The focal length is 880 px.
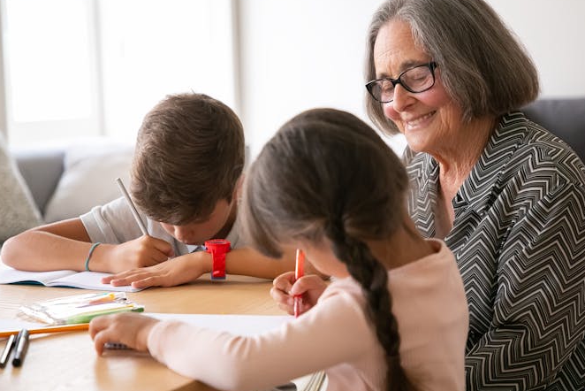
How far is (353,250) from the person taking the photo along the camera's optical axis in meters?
1.03

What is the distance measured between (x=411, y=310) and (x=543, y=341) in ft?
1.48

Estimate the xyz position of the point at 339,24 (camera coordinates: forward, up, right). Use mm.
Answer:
(5689, 1111, 307)

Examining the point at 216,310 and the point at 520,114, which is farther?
the point at 520,114

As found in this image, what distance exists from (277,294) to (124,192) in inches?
18.7

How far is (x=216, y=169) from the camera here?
5.39 ft

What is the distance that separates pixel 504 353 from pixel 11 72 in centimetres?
426

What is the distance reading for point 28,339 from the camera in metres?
1.22

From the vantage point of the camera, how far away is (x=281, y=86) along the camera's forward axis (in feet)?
19.5

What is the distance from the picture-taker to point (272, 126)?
19.8ft

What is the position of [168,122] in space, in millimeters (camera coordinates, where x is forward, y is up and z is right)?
(1619, 134, -229)

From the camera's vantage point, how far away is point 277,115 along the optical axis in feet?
19.7

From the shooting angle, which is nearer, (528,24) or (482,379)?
(482,379)

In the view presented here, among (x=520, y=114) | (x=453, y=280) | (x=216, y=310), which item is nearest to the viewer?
(x=453, y=280)

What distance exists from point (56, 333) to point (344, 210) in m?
0.51

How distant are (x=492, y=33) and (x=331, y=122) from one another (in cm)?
67

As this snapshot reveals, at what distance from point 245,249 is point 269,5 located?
446 cm

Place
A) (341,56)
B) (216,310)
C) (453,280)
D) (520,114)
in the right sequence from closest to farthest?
(453,280)
(216,310)
(520,114)
(341,56)

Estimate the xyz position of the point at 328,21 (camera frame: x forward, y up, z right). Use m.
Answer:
(5.72, 1.13, 0.23)

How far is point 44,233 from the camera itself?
5.93 feet

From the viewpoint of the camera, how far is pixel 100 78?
573 centimetres

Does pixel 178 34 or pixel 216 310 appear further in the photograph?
pixel 178 34

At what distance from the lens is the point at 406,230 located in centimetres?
115
